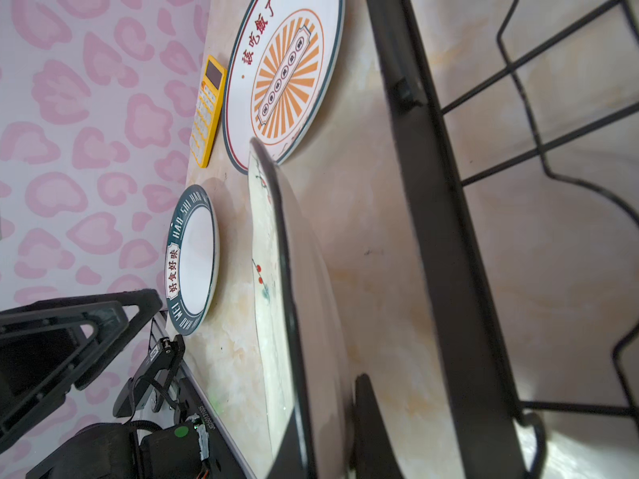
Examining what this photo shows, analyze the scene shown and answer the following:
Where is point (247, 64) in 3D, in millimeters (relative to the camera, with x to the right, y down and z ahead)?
(-83, -192, 319)

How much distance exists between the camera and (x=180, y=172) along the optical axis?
0.573 m

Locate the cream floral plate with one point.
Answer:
(270, 270)

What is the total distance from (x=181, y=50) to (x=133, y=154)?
0.212 meters

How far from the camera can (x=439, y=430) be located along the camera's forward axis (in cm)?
13.8

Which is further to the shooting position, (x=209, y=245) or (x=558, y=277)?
(x=209, y=245)

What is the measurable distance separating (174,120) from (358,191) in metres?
0.515

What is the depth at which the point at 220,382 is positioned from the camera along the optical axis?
1.082 feet

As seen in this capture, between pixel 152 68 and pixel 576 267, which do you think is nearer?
pixel 576 267

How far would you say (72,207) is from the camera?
0.479 meters

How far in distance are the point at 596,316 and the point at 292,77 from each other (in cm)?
27.0

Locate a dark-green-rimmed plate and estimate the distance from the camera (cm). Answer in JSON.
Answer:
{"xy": [191, 261], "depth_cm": 42.4}

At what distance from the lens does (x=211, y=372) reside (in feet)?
1.157

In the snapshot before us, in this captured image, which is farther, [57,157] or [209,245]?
[57,157]

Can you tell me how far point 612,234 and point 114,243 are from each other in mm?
656

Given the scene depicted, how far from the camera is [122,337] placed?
0.197 m

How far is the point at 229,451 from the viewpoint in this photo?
294mm

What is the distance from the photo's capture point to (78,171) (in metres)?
0.476

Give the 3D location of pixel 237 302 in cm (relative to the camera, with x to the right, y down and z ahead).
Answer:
(-9.5, 6.9, 31.7)
